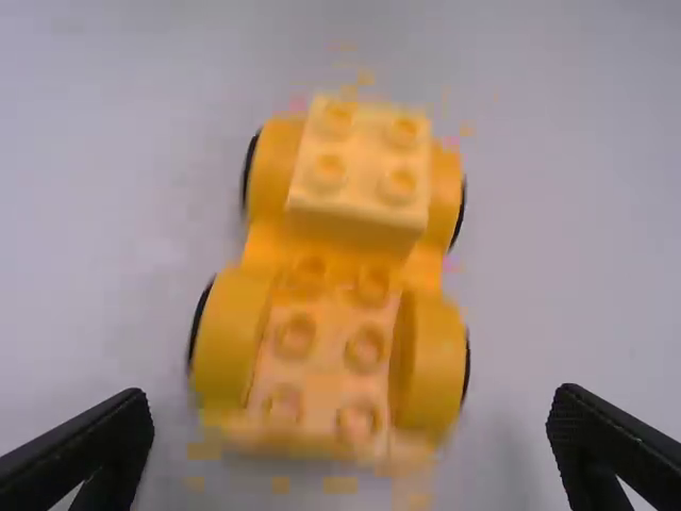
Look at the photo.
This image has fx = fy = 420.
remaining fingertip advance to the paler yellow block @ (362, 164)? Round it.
3 cm.

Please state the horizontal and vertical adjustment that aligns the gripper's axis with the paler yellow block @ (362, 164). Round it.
0 cm right; 5 cm up.

